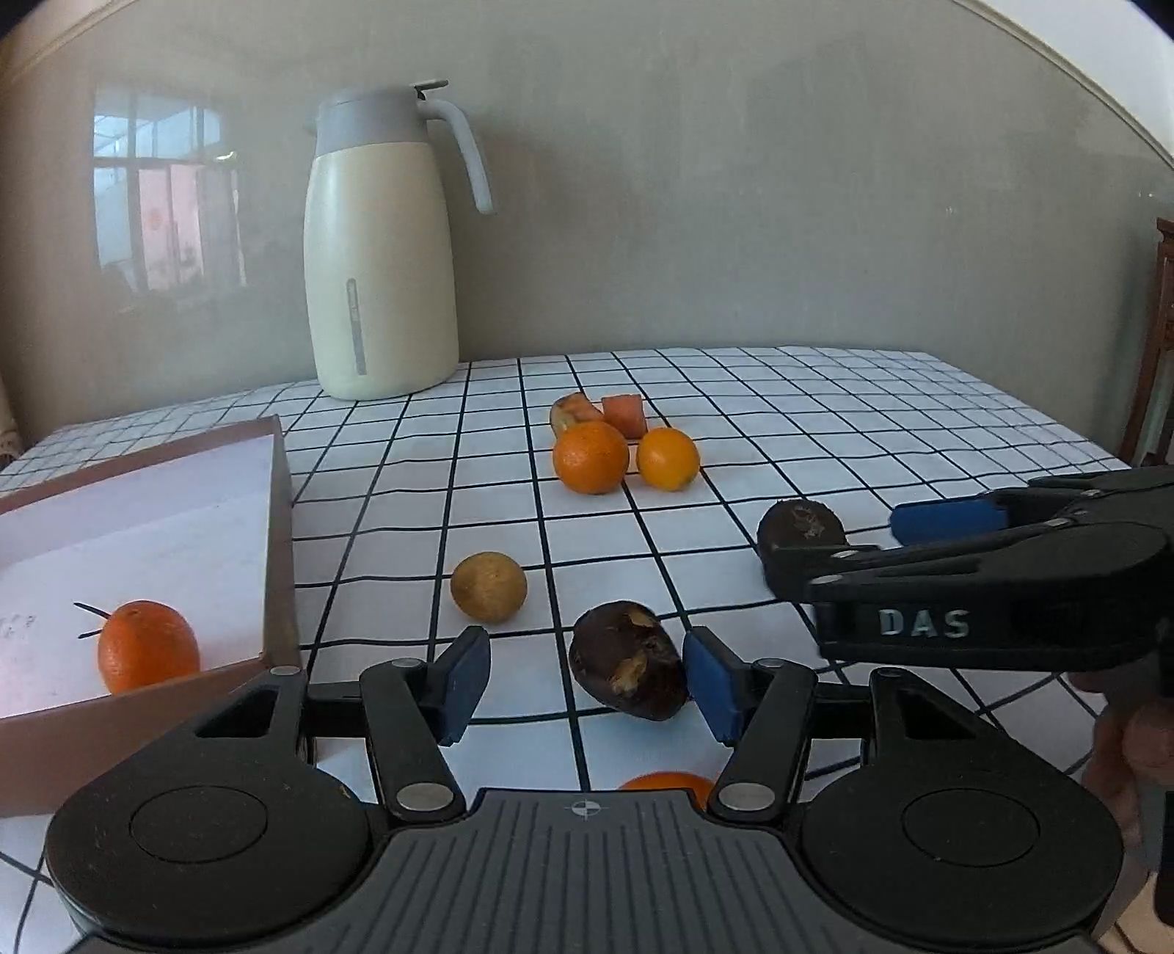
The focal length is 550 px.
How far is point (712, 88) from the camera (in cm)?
44.2
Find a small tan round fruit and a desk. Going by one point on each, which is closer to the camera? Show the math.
Small tan round fruit: at (489, 588), depth ≈ 19.6 cm
Desk: at (844, 412), depth ≈ 40.4 cm
Comparison: 19.6 < 40.4
Closer to the camera: small tan round fruit
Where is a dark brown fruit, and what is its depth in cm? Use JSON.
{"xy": [629, 659], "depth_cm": 13.6}
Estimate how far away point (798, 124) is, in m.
0.467
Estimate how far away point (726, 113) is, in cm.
45.7
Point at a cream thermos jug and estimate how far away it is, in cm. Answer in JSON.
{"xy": [382, 250], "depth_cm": 38.0}
